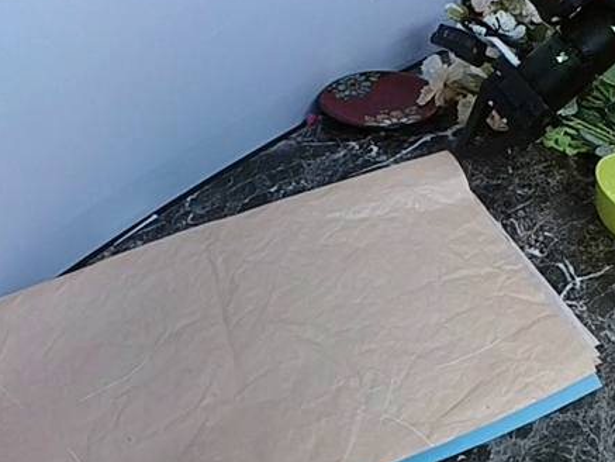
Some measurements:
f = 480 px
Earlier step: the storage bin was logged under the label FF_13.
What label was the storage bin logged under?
FF_13

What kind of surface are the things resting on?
A black marbled surface with white veins

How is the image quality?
The picture is evenly lit but a little soft and grainy.

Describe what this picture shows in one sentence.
A wide, creased tan sheet with a blue edge beneath it lies on a dark marbled surface, with a dark red floral plate, pale flowers and a black gripper near the top right.

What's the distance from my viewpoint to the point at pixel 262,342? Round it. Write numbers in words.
thirty-six centimetres

